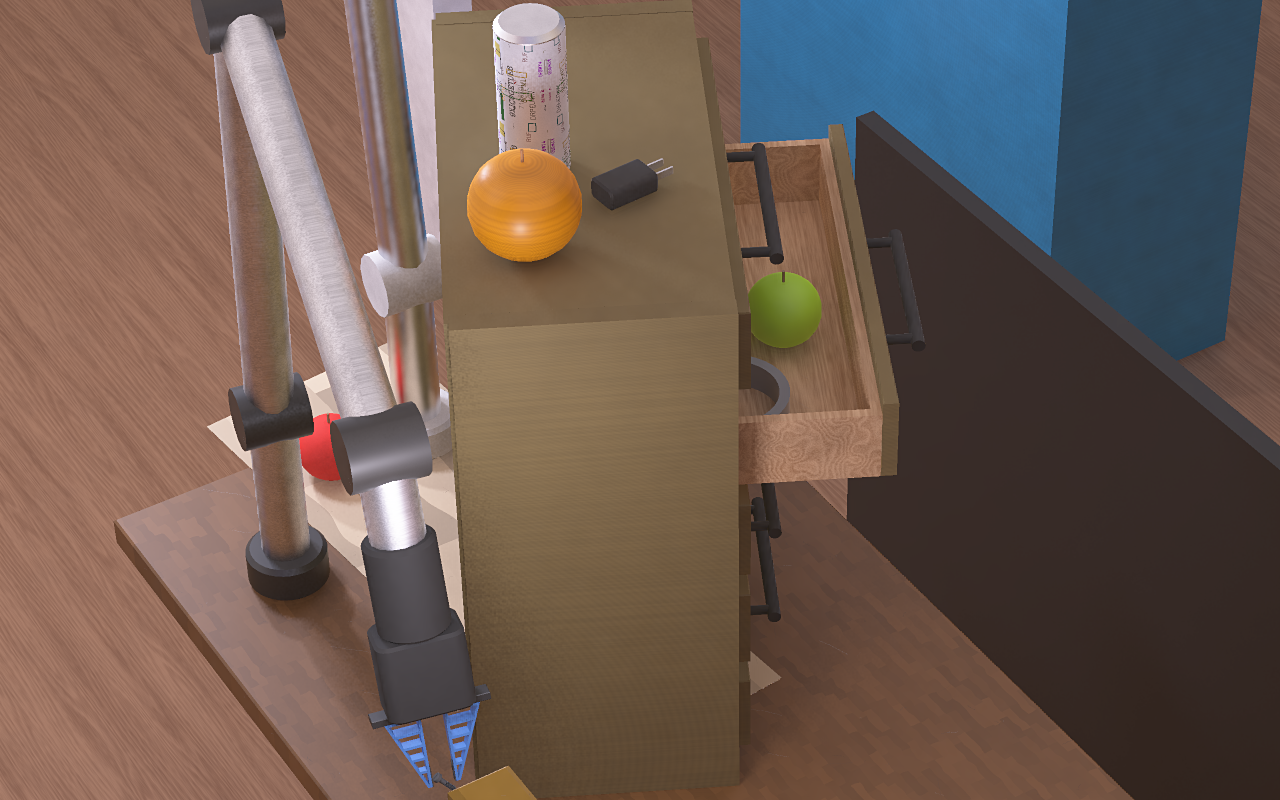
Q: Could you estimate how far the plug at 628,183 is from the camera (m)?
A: About 2.56 m
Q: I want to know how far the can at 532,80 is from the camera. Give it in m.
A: About 2.52 m
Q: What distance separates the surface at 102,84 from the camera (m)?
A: About 4.77 m
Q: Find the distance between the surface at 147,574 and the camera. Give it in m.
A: About 3.00 m
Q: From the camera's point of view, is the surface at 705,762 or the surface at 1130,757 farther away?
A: The surface at 1130,757
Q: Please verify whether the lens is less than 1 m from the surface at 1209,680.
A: No
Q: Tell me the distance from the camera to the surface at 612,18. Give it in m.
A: About 2.77 m
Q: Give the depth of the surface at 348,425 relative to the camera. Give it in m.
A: About 2.38 m
